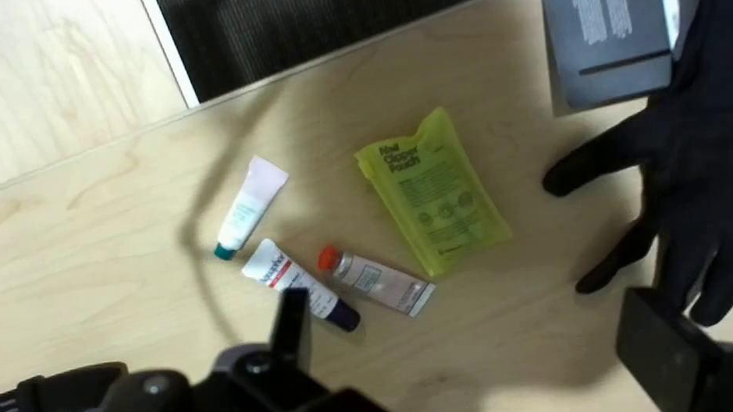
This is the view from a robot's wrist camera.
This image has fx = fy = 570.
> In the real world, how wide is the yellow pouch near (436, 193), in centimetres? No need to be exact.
6 cm
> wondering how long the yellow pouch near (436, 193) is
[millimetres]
92 mm
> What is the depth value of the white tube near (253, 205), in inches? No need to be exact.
14 in
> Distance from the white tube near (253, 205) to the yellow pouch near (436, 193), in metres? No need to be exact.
0.12 m
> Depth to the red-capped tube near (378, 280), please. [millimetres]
377 mm
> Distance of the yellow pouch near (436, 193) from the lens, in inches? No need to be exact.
14 in
